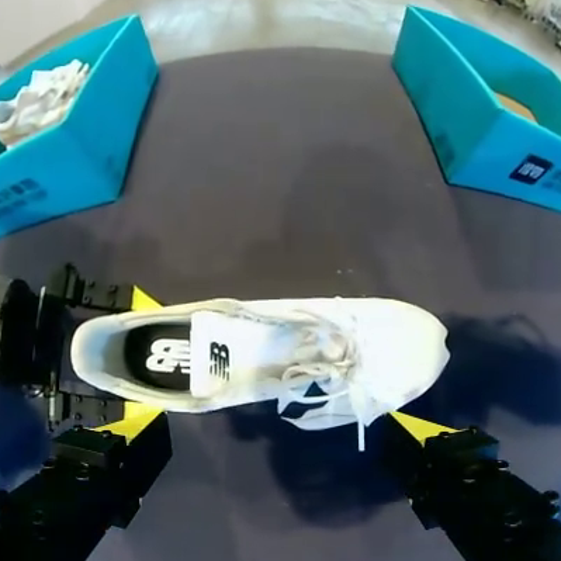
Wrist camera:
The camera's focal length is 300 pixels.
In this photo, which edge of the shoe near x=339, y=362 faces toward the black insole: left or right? left
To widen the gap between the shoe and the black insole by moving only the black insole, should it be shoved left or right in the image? left
